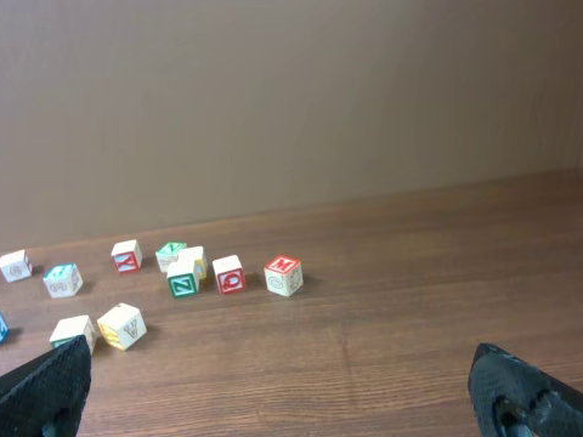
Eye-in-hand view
> Set the gripper width for the pale wooden cube near (120, 323): how wide is it? (in mm)
43
> How far does the camera sit from the pale wooden cube near (120, 323)? (in mm)
376
